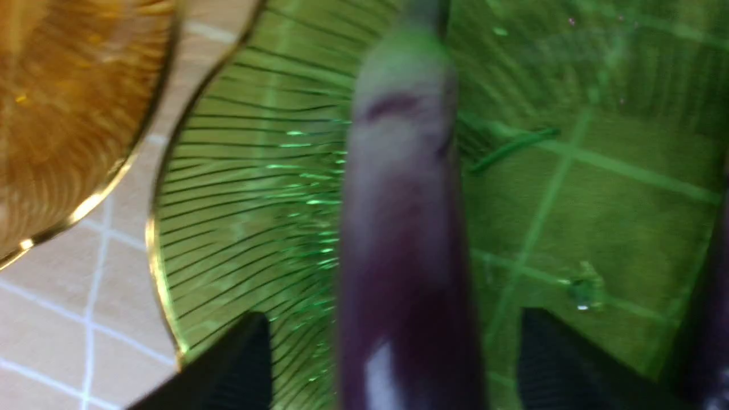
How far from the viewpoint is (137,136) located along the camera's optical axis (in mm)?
177

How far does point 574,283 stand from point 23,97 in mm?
194

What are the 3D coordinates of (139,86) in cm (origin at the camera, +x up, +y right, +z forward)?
(4.3, -8.0, 17.6)

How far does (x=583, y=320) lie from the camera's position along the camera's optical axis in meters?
0.173

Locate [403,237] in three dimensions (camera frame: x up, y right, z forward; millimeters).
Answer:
(-5, 6, 119)

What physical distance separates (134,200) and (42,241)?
0.033m

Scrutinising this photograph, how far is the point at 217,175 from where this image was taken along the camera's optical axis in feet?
0.603

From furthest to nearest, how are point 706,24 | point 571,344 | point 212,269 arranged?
point 212,269, point 706,24, point 571,344

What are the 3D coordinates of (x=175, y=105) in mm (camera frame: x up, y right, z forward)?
(38, -69, 180)

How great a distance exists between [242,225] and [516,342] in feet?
0.345

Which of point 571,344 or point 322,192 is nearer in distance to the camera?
point 571,344

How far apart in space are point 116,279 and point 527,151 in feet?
0.513

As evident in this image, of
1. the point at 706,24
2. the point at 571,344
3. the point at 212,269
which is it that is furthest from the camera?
the point at 212,269

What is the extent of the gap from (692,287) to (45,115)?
0.720 feet

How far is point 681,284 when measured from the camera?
165 mm

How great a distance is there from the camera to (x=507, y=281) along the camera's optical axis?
0.176m

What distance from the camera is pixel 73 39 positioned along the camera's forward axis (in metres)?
0.171

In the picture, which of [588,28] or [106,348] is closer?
[588,28]

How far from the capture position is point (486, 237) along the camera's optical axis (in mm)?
175

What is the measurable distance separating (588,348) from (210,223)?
0.138 meters

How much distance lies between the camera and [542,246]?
0.172 meters

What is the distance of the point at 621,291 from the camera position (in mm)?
169

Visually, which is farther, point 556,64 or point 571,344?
point 556,64
